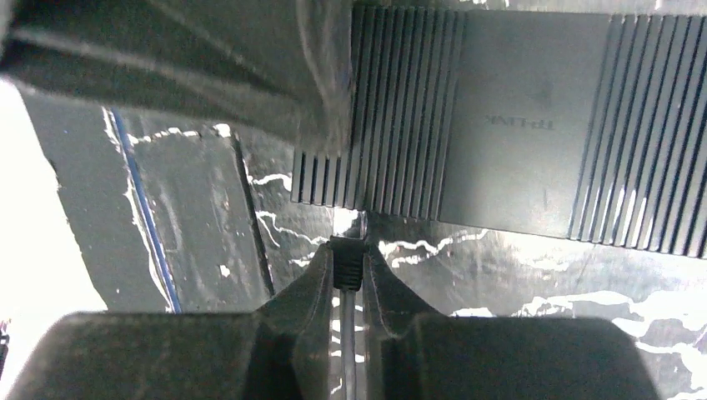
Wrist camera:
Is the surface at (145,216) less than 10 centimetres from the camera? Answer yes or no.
no
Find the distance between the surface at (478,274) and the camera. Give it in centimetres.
about 16.1 centimetres
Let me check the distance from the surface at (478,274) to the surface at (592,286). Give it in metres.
about 0.046 metres
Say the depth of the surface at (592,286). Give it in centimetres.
about 15.0 centimetres
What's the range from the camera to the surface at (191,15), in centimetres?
about 5.8 centimetres
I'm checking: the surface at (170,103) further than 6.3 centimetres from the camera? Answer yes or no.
yes
